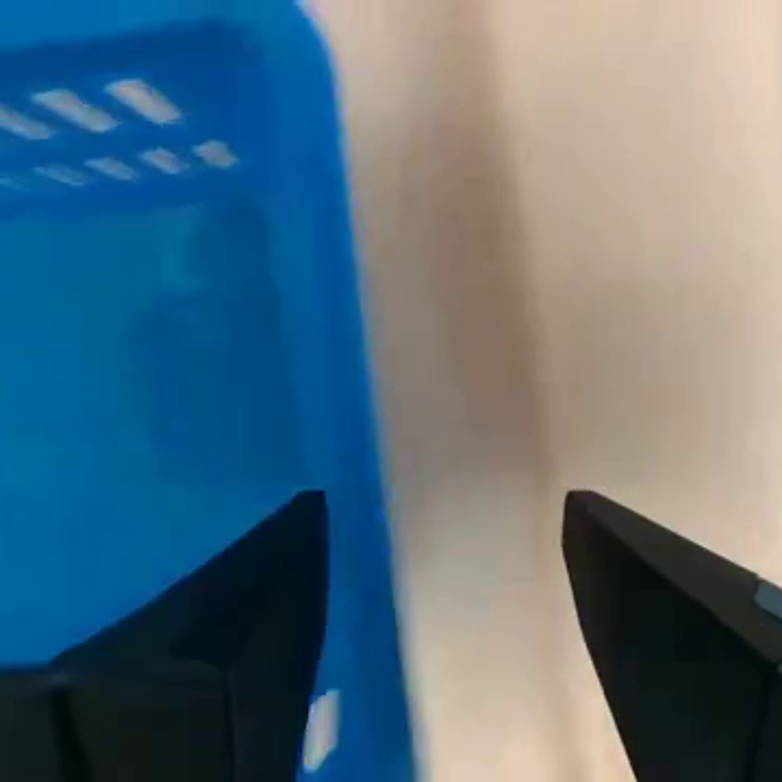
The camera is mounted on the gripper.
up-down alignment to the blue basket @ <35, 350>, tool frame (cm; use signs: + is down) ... -2.1
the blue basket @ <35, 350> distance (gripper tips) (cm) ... 7.7
